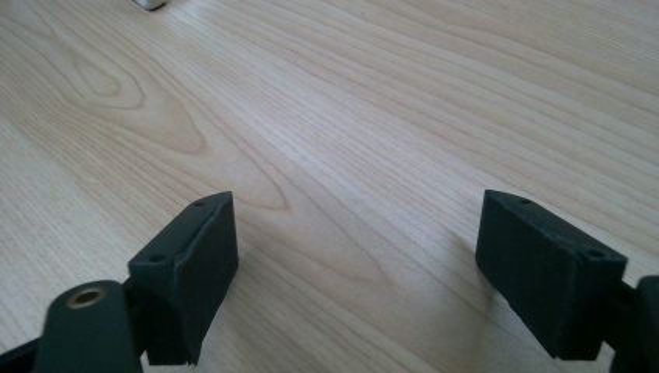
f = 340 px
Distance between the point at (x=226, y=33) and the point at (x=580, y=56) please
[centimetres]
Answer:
Approximately 17.3 centimetres.
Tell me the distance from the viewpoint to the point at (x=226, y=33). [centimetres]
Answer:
The point at (x=226, y=33) sits about 16.8 centimetres away.
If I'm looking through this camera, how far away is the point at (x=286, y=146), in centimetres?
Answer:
Roughly 13.6 centimetres.
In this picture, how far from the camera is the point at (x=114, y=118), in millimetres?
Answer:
About 141 millimetres.
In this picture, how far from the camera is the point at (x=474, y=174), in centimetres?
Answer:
The camera is 13.0 centimetres from the point at (x=474, y=174).
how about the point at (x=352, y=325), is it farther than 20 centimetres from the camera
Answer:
no
